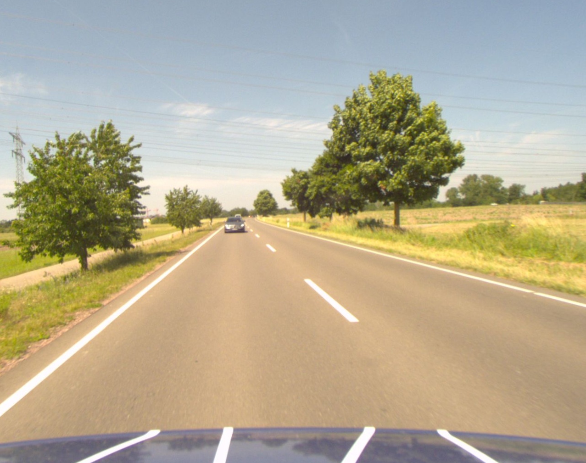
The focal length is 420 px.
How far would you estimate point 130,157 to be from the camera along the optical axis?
1716 cm

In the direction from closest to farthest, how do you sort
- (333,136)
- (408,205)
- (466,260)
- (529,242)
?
1. (529,242)
2. (466,260)
3. (408,205)
4. (333,136)

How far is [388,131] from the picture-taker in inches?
923

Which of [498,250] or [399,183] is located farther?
[399,183]

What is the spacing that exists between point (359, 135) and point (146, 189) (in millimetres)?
13578

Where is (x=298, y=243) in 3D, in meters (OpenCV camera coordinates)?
(0.11, 0.64, 22.90)

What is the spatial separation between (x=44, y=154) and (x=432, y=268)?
1351 centimetres

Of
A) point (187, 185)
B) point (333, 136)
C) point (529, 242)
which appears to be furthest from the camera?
point (187, 185)

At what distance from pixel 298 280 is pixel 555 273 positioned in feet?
18.9

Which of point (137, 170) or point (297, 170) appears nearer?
point (137, 170)

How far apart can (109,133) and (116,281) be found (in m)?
6.95

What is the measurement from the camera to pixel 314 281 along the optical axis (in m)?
10.5

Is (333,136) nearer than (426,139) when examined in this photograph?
No

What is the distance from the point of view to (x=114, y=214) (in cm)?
1336

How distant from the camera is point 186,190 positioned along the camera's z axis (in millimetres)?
45360

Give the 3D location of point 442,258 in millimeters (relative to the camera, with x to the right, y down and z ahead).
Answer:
(4710, 851, 14618)

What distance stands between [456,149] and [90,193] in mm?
19836

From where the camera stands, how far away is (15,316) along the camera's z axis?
25.6 feet

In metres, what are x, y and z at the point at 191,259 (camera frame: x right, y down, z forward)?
(-4.05, 1.07, 15.92)

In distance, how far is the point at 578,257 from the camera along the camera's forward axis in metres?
11.3

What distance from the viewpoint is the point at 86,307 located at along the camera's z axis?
7.46m

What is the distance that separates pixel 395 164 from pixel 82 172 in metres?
17.1

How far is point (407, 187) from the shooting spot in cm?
2246
